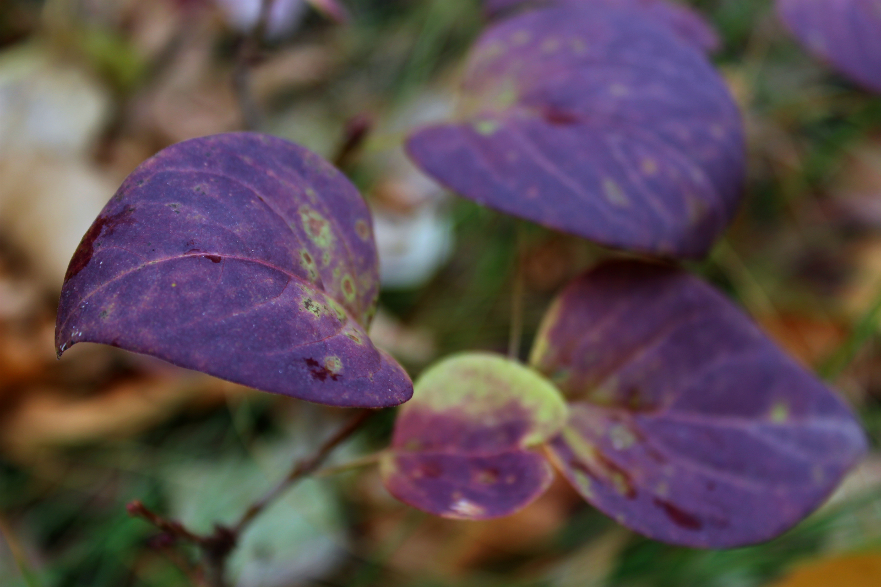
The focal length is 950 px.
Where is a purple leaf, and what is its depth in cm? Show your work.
Location: (238, 273)
Edge pixels: (90, 228), (407, 376)
Apparent size = sqrt((407 - 90)^2 + (376 - 228)^2) = 350 px
True size: about 3.9 cm
Distance from the camera = focal length * true size / apparent size = 950 * 3.9 / 350 = 10.6 cm
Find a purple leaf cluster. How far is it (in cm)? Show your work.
Location: (647, 419)
Edge pixels: (400, 419), (854, 419)
Apparent size = 854 - 400 = 454 px
True size: about 6.8 cm
Distance from the camera = focal length * true size / apparent size = 950 * 6.8 / 454 = 14.2 cm
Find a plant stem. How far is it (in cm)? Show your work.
Location: (302, 469)
Edge pixels: (233, 531), (372, 412)
Apparent size = sqrt((372 - 233)^2 + (531 - 412)^2) = 183 px
True size: about 2.5 cm
Distance from the camera = focal length * true size / apparent size = 950 * 2.5 / 183 = 13.0 cm
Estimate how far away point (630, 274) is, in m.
0.151
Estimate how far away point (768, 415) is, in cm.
14.5
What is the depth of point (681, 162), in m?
0.147
